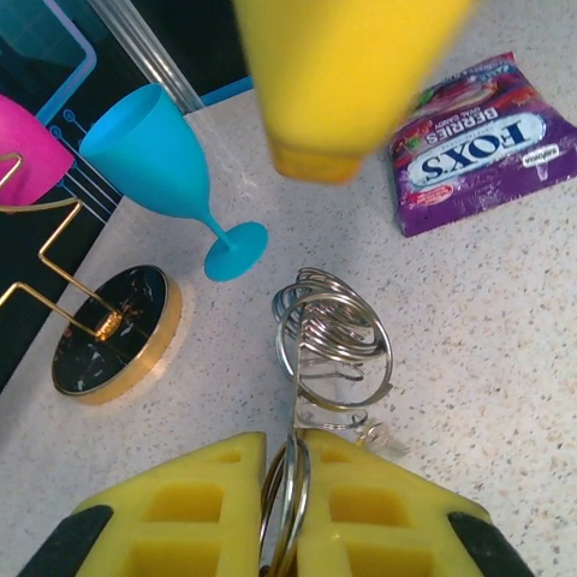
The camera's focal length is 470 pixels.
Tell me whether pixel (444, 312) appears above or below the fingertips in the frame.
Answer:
above
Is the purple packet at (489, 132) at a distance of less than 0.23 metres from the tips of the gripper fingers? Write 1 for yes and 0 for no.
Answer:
0
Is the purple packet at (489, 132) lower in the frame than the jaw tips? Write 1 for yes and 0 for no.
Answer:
0
